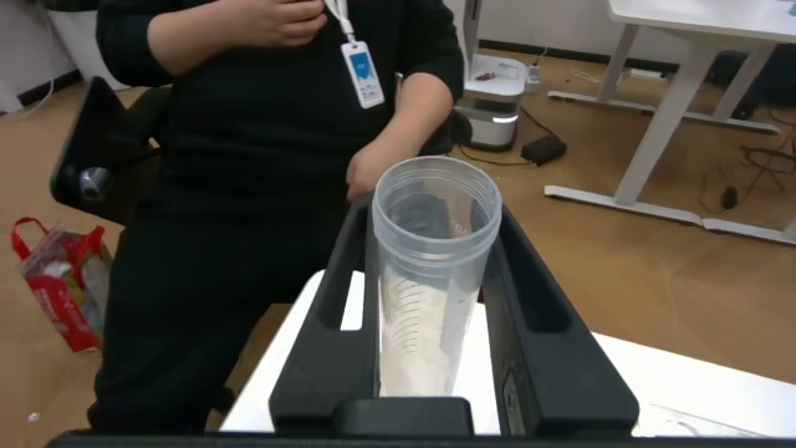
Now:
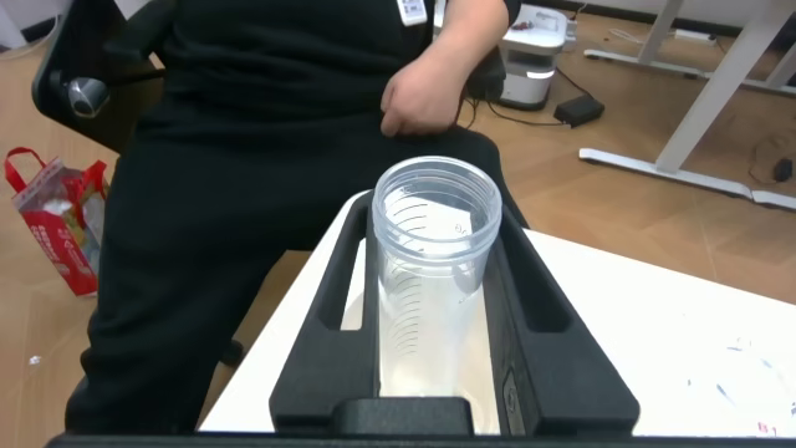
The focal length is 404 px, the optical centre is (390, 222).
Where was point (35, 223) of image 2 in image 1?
[37, 286]
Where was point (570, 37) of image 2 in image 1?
[534, 81]
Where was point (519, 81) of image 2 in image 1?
[486, 125]
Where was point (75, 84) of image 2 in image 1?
[85, 173]
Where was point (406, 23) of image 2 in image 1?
[364, 106]
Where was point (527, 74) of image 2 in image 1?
[493, 119]
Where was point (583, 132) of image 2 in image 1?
[549, 170]
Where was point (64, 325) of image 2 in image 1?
[61, 381]
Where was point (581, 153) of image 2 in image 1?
[546, 190]
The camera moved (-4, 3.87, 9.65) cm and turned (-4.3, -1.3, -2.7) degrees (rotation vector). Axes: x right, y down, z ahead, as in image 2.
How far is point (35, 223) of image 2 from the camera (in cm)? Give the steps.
Same point in image 1: (37, 286)
Lens distortion: small
Corrected for the turn = (37, 286) rotated by (4.3, 1.3, 2.7) degrees = (54, 238)
Parallax in x = 54 - 35 = 19 px
Pixels from centre = 54 - 390 = -336 px
Depth = (focal length * move right - pixels from centre * move ahead) / parallax = (404 * (-4) - (-336) * 9.65) / 19 = (-1616 - (-3242.4)) / 19 = 1626.4 / 19 = 85.6 cm
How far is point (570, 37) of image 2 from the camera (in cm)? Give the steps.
Same point in image 1: (534, 81)
Lens distortion: small
Corrected for the turn = (534, 81) rotated by (4.3, 1.3, 2.7) degrees = (556, 52)
Parallax in y = 52 - 37 = 15 px
Pixels from centre = 52 - 222 = -170 px
Depth = (focal length * move down - pixels from centre * move ahead) / parallax = (404 * 3.87 - (-170) * 9.65) / 15 = (1563.48 - (-1640.5)) / 15 = 3203.98 / 15 = 213.6 cm
